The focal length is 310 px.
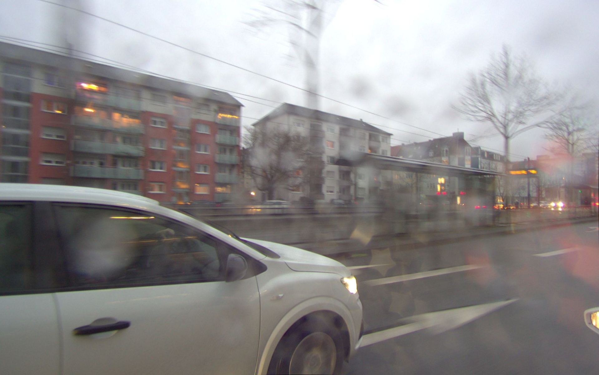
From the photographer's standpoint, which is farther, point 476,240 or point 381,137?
point 381,137

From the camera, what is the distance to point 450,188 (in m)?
12.0

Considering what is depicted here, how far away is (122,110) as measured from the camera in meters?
36.8

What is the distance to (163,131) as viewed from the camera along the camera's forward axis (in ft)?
127

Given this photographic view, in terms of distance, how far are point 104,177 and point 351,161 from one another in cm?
3423

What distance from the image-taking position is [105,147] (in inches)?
1366

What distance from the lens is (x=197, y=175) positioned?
135 feet

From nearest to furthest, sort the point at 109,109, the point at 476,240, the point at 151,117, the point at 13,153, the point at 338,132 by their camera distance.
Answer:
the point at 476,240 → the point at 13,153 → the point at 109,109 → the point at 151,117 → the point at 338,132

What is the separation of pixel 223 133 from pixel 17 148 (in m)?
23.3

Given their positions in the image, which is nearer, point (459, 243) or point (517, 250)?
point (517, 250)

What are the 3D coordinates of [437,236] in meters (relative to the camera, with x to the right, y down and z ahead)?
(4.40, 1.44, 9.96)

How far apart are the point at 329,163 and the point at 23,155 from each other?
4132 centimetres

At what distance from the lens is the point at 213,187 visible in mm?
42472

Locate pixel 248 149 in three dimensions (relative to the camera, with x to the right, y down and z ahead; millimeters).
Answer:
(-7945, -5805, 46117)

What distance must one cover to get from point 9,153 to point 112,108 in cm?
1059

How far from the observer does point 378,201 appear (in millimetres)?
11455

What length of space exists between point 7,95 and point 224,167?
2359cm

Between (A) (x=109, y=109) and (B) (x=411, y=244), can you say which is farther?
(A) (x=109, y=109)

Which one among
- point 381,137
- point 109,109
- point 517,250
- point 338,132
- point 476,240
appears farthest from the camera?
point 381,137

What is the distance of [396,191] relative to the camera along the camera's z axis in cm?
1088

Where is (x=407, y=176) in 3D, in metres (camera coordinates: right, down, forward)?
(3.73, -0.45, 10.86)

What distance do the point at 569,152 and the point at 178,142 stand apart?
40469 millimetres

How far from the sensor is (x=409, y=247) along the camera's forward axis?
27.4ft
